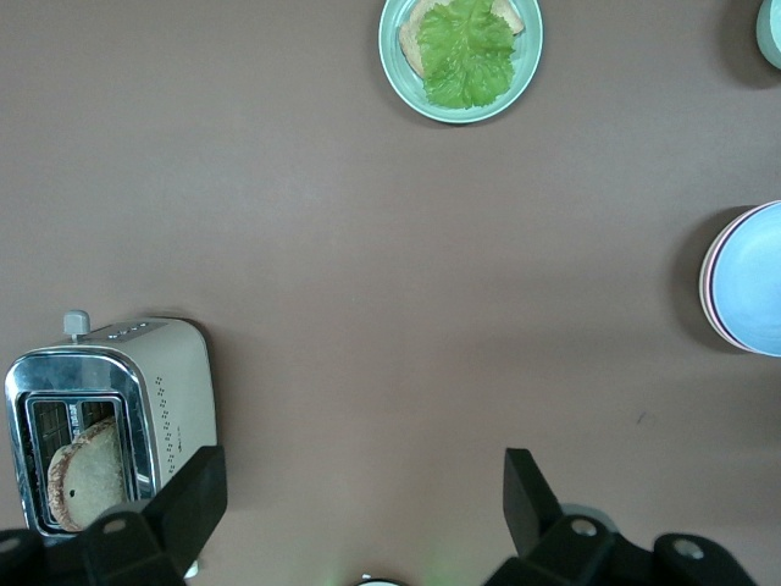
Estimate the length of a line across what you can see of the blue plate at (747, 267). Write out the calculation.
Physical size ≈ 15.9 cm
Opposite edges: (745, 220), (745, 346)
Apparent size = 346 - 220 = 126 px
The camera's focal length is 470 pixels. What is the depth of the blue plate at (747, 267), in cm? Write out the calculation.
Distance = focal length * physical size / apparent size = 470 * 15.9 / 126 = 59.3 cm
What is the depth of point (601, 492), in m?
0.68
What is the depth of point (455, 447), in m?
0.67
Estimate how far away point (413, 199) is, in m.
0.62
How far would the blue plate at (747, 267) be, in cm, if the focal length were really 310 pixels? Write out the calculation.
Distance = focal length * physical size / apparent size = 310 * 15.9 / 126 = 39.1 cm
